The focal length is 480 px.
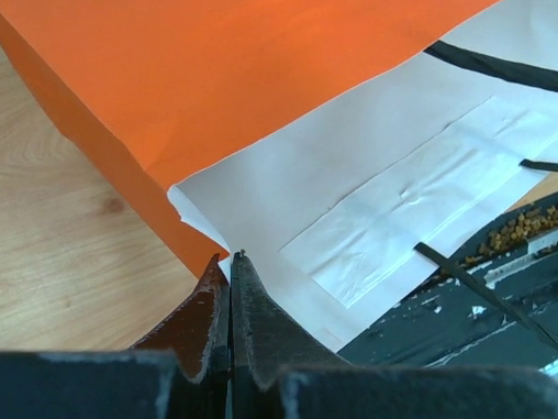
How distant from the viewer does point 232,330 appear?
0.091 meters

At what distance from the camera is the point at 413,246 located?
216 millimetres

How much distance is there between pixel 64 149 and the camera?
1.069ft

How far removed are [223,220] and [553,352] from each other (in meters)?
0.412

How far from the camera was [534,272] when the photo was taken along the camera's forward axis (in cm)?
47.9

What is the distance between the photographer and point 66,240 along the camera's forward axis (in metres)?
0.326

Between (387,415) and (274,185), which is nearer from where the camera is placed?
(387,415)

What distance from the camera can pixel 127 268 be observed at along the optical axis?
13.41 inches

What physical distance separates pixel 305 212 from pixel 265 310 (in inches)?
5.07

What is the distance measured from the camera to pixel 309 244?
0.214 meters

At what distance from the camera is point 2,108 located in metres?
0.312

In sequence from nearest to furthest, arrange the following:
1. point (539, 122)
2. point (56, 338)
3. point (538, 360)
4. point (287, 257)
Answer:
point (287, 257), point (539, 122), point (56, 338), point (538, 360)

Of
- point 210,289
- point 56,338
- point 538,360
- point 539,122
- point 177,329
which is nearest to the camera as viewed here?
point 177,329

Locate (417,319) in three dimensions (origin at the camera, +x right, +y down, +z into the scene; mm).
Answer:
(121, 97, 430)

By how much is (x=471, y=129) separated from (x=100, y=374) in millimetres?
259

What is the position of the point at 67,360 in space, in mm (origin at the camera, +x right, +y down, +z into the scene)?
(-15, 11, 33)

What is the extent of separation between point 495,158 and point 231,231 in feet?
0.456

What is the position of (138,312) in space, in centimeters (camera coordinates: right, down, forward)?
(-10.4, 7.6, 34.3)

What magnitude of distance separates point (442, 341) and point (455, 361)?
0.073 feet

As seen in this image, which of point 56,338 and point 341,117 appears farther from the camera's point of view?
point 56,338

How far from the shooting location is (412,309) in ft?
1.408

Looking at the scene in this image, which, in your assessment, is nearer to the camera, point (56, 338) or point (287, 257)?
point (287, 257)

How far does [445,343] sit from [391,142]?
0.258 metres
